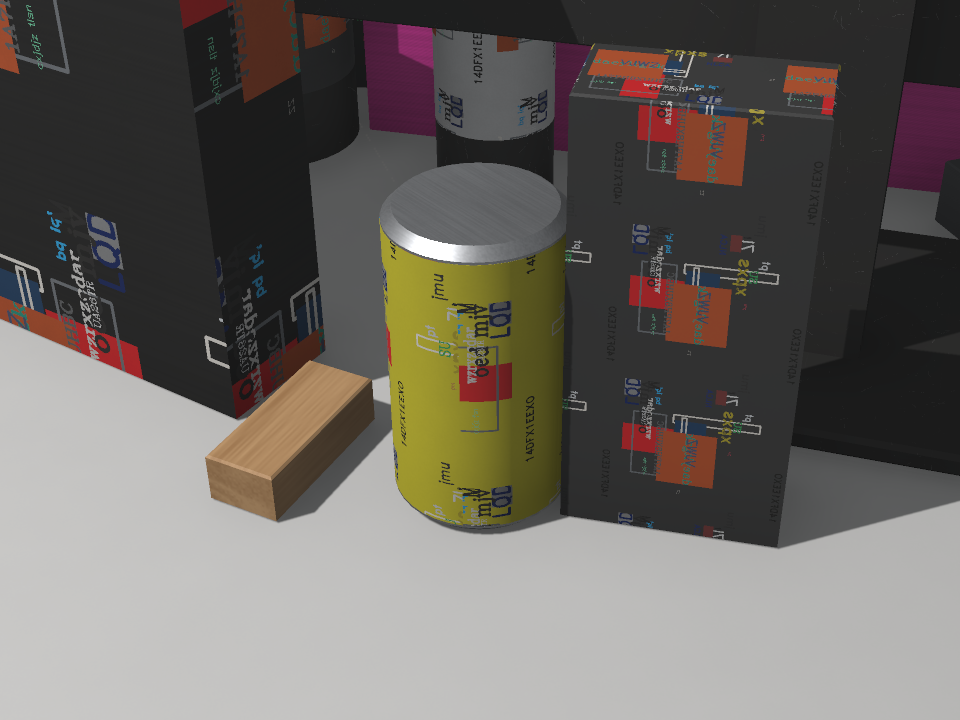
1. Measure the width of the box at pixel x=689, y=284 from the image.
~8.0 centimetres
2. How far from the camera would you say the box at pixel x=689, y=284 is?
~48.7 centimetres
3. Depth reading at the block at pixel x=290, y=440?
~56.3 centimetres
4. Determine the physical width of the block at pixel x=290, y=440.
~3.5 centimetres
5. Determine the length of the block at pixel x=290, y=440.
~7.4 centimetres
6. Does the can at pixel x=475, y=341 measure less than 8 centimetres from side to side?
yes
